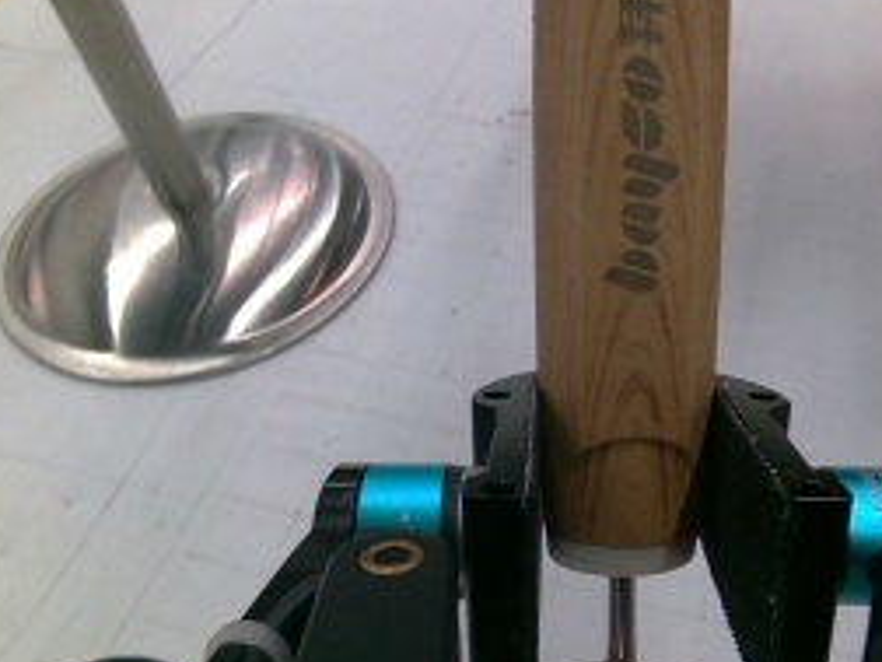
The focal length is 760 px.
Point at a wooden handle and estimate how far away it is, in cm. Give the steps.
Location: (628, 36)
Endpoints: (537, 278), (715, 278)
Span in pixels = 715 - 537 = 178 px
Physical span ≈ 2.0 cm
Depth = focal length × physical span / span in pixels = 760 × 2.0 / 178 = 8.5 cm
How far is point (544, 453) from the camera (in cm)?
8.9
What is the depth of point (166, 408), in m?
0.25
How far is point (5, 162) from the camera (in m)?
0.32
